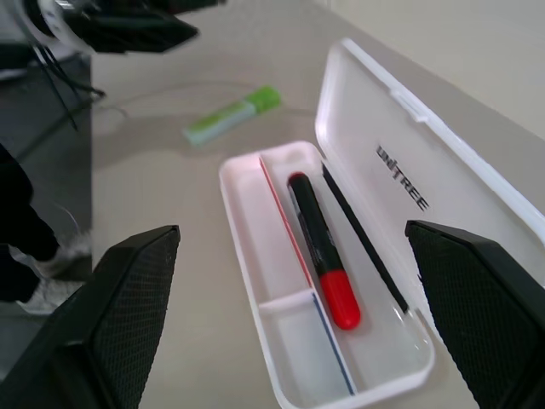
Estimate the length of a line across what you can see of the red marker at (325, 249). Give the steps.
True size ≈ 1.7 cm
Edges: (311, 255), (335, 246)
Size in pixels = sqrt((335 - 311)^2 + (255 - 246)^2) = 26 px
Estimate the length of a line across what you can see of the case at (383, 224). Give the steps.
True size ≈ 15.2 cm
Edges: (263, 353), (462, 140)
Size in pixels = sqrt((462 - 263)^2 + (353 - 140)^2) = 291 px
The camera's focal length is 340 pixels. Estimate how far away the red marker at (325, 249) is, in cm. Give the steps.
Distance from the camera = focal length * true size / size in pixels = 340 * 1.7 / 26 = 22.2 cm
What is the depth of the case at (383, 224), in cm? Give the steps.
Distance from the camera = focal length * true size / size in pixels = 340 * 15.2 / 291 = 17.8 cm
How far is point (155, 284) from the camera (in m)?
0.08
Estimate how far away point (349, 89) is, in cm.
23.7
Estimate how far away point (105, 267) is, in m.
0.07
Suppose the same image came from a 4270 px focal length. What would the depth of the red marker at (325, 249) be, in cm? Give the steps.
Distance from the camera = focal length * true size / size in pixels = 4270 * 1.7 / 26 = 279.2 cm
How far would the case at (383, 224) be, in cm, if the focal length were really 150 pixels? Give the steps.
Distance from the camera = focal length * true size / size in pixels = 150 * 15.2 / 291 = 7.8 cm
